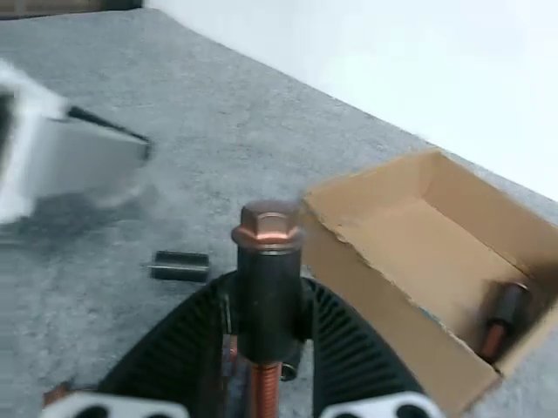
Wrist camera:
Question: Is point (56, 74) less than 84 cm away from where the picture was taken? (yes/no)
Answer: Yes

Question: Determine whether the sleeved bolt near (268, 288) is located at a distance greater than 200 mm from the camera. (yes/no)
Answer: No

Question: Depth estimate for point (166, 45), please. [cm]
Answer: 57.0

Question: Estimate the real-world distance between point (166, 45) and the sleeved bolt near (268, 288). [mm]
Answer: 555

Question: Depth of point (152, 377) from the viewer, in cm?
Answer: 8.2

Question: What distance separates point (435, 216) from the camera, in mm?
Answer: 359

